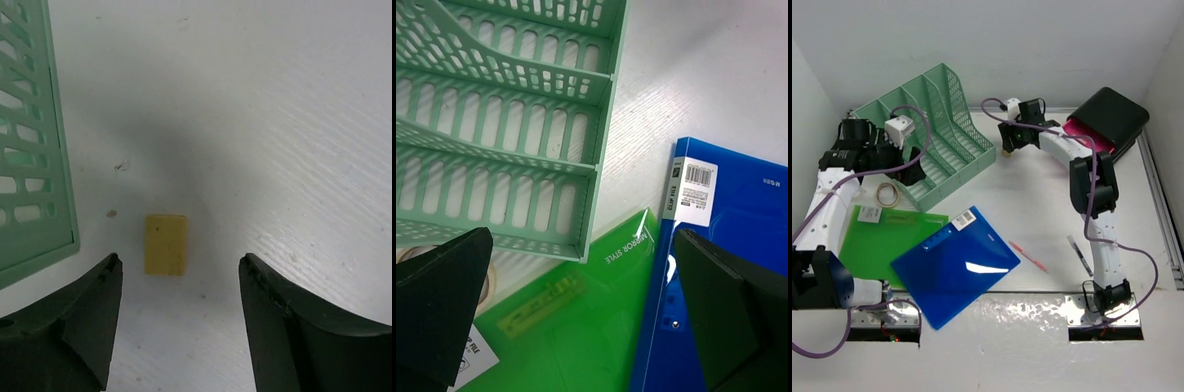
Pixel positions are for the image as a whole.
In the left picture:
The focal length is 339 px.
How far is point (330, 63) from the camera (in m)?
0.185
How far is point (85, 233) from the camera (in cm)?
19.4
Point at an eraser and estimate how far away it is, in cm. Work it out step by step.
Pixel: (165, 245)
Edge pixels: (165, 215), (165, 274)
Size in pixels = 274 - 215 = 59 px
True size: about 3.3 cm
Distance = focal length * true size / size in pixels = 339 * 3.3 / 59 = 19.0 cm
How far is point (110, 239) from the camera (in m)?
0.194
